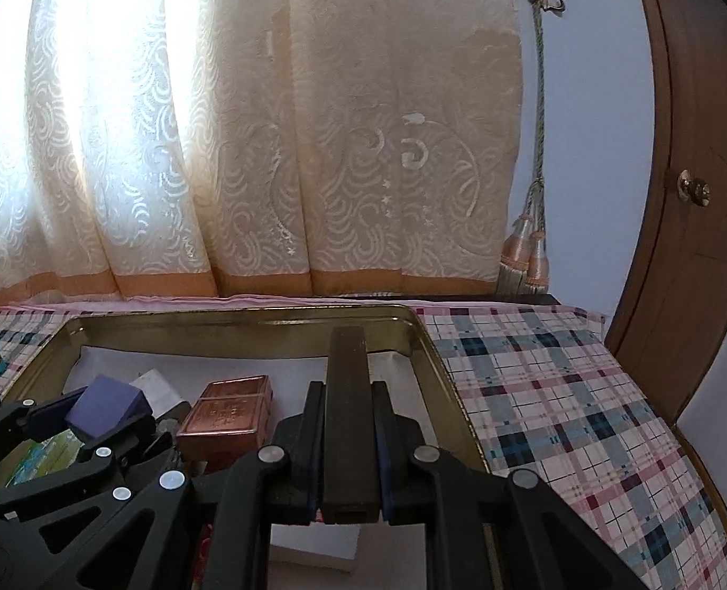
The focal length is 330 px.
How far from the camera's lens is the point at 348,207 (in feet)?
0.959

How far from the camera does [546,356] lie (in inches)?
10.16

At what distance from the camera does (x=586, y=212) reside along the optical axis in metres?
0.373

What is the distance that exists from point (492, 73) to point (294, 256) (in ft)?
0.869

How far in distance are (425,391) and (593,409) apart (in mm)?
146

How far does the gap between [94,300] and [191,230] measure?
18.0cm

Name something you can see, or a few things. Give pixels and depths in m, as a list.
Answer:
- plaid cloth [579,409]: 0.200 m
- dark brown bar [346,419]: 0.096 m

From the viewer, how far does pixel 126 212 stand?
263 millimetres

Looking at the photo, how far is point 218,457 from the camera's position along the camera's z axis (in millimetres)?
129

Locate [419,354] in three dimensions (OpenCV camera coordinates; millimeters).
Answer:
(38, 40, 214)

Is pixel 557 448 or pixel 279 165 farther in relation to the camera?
pixel 279 165

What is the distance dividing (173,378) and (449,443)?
7.70 inches

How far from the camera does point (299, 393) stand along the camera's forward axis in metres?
0.208

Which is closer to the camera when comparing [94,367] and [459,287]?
[94,367]

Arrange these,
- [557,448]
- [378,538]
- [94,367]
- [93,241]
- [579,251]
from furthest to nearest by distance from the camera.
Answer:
[579,251]
[93,241]
[94,367]
[557,448]
[378,538]

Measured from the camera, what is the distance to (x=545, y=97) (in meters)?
0.294

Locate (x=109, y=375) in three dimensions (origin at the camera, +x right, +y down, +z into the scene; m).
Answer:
(-0.202, 0.063, 0.196)

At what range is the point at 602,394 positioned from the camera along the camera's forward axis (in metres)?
0.212
